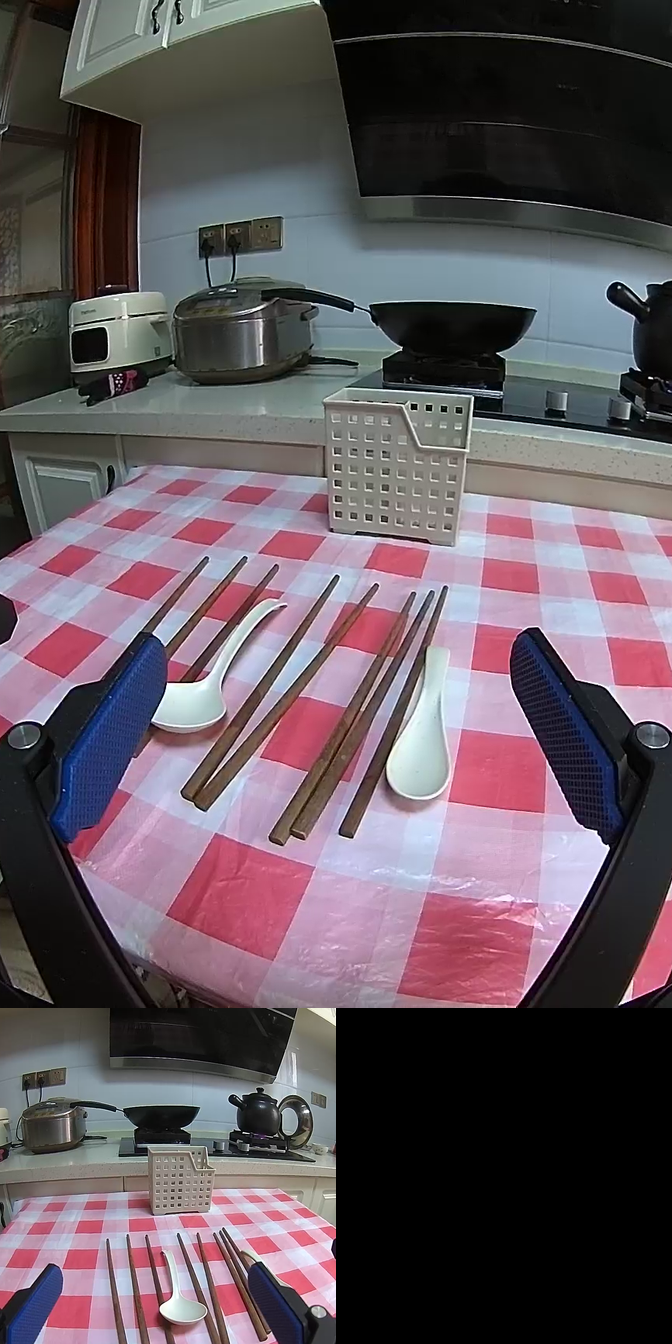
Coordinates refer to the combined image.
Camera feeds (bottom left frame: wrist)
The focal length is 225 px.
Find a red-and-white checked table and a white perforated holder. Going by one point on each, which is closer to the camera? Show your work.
Red-and-white checked table: pixel (70, 1305), depth ≈ 26.0 cm
White perforated holder: pixel (180, 1186), depth ≈ 49.8 cm
Compare the depths: 26.0 < 49.8
Closer to the camera: red-and-white checked table
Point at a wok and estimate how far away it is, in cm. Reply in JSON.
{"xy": [160, 1115], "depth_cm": 76.2}
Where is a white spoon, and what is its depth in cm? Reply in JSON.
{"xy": [180, 1305], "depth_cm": 26.2}
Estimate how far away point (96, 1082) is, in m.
1.014
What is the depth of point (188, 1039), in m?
0.834
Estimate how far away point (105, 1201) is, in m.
0.592
